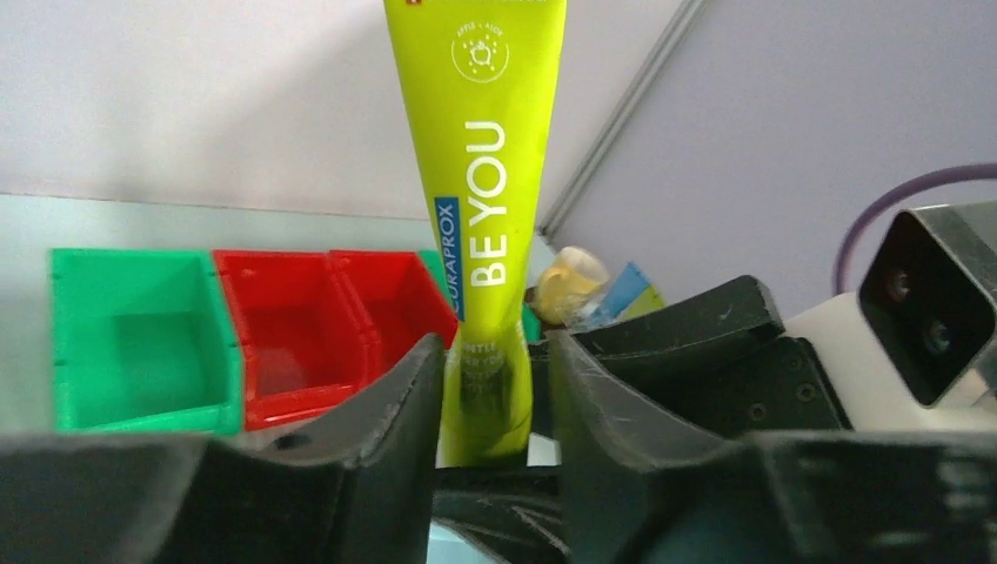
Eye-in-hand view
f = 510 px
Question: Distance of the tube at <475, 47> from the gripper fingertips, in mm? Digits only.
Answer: 80

